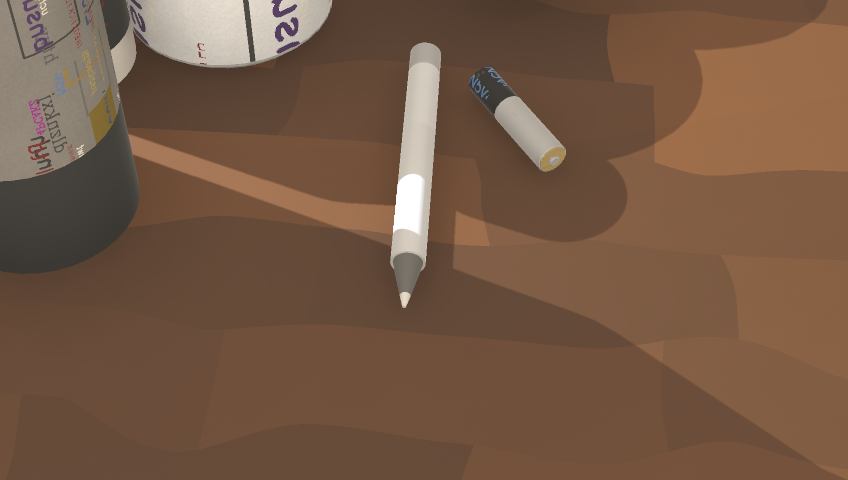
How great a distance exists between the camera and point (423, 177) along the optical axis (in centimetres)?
43.5

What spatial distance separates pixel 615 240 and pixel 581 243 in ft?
0.035

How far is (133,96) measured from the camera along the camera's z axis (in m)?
0.475

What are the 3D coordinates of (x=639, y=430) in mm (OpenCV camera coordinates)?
(59, 52, 384)

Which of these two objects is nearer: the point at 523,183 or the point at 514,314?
the point at 514,314

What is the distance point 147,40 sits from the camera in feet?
1.585

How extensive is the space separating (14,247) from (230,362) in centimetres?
7.4

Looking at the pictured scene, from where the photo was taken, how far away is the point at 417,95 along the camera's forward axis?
1.507ft

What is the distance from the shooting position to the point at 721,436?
38.3 cm

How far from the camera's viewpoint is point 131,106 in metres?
0.471

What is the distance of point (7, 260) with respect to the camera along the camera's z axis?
41.8 cm

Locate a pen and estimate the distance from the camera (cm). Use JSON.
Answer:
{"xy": [415, 168], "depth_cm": 43.7}

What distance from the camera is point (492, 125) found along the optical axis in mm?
465

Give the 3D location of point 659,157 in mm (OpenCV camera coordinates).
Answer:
(77, -27, 455)

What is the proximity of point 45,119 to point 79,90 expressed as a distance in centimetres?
1.2

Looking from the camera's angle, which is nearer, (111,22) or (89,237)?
(89,237)

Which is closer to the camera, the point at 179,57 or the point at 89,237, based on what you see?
the point at 89,237

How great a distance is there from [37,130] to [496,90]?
153mm
